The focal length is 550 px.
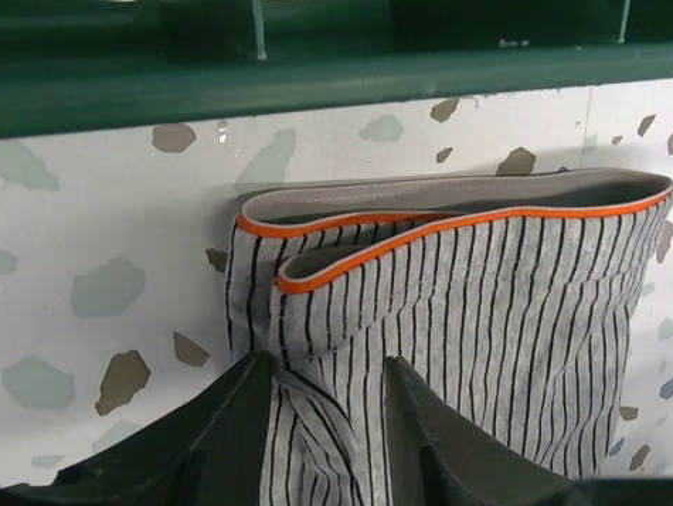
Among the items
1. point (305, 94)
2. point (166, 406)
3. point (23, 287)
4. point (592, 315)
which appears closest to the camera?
point (305, 94)

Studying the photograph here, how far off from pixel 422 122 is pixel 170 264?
0.275 feet

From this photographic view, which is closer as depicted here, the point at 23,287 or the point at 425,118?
the point at 23,287

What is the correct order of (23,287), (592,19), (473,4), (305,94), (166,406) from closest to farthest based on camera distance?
(305,94)
(592,19)
(473,4)
(23,287)
(166,406)

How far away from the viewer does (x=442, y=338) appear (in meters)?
0.178

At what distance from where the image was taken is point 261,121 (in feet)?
0.483

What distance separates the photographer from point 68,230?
0.448ft

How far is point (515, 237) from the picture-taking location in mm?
167

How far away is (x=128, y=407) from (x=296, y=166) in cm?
8.3

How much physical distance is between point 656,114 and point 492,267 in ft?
0.325

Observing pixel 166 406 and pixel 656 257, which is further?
pixel 656 257

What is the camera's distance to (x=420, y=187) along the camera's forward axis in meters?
0.170

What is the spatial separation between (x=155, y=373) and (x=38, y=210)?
54mm

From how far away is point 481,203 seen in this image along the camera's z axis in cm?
17.5

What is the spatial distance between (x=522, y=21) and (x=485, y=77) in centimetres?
3.9

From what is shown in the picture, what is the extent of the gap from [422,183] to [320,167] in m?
0.034

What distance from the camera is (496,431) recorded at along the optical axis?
20.2 centimetres

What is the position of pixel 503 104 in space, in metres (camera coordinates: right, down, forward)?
(0.054, -0.048, 0.176)

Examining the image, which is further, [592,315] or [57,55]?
[592,315]

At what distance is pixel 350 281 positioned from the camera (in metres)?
0.147

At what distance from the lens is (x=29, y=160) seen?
0.423 feet

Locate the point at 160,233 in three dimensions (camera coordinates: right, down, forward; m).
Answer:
(-0.046, -0.005, 0.145)

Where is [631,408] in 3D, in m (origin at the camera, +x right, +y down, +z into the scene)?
(0.144, 0.076, 0.260)
